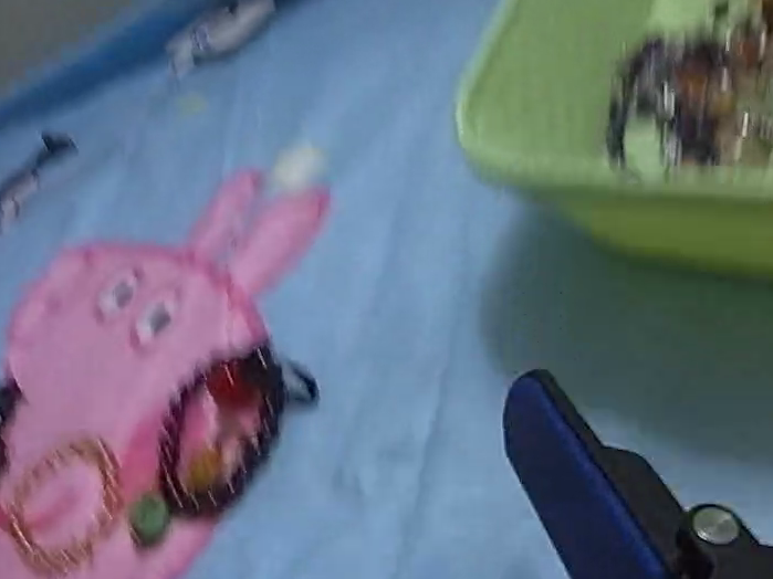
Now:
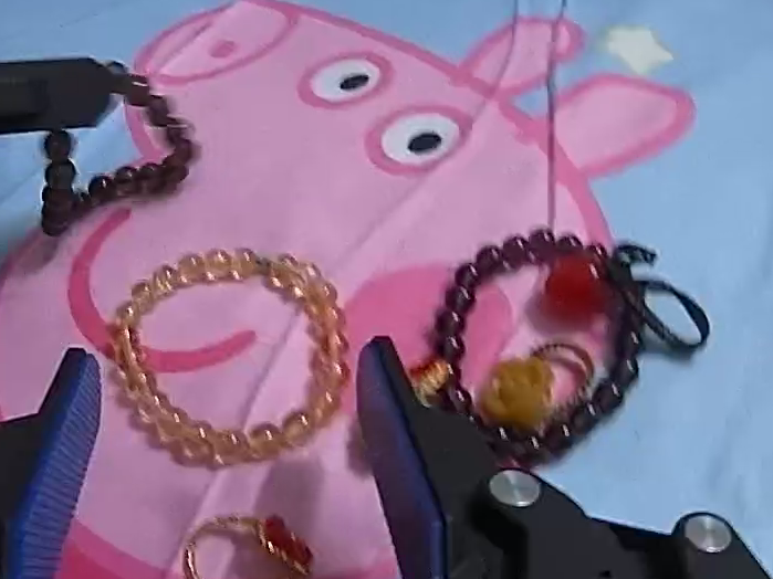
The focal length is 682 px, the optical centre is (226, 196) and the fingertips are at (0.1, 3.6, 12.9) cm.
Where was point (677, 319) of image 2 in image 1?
[293, 384]
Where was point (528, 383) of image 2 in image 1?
[200, 465]
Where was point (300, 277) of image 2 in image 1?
[93, 447]
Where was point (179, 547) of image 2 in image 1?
out of view
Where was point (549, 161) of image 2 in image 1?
[229, 297]
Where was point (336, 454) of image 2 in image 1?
[118, 544]
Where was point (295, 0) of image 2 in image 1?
[91, 241]
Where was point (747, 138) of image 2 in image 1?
[373, 199]
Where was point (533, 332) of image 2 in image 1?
[217, 427]
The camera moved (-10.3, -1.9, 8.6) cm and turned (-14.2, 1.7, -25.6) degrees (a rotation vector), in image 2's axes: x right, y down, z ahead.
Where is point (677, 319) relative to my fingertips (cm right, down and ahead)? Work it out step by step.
In image 1: (293, 384)
Lens distortion: too large to triangulate
Depth ≈ 13.4 cm
Right of the camera ≈ 10.7 cm
Down from the camera ≈ 2.9 cm
Offset = (right, down, depth) - fingertips = (10.7, 2.9, 13.4) - (0.1, 3.6, 12.9) = (10.6, -0.7, 0.5) cm
Between the fingers? no
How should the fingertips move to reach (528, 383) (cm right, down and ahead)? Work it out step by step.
In image 1: (200, 465)
Lens distortion: too large to triangulate
Depth ≈ 13.1 cm
Right of the camera ≈ 6.4 cm
Down from the camera ≈ 4.0 cm
Offset = (right, down, depth) - fingertips = (6.4, 4.0, 13.1) - (0.1, 3.6, 12.9) = (6.3, 0.4, 0.2) cm
Between the fingers? no
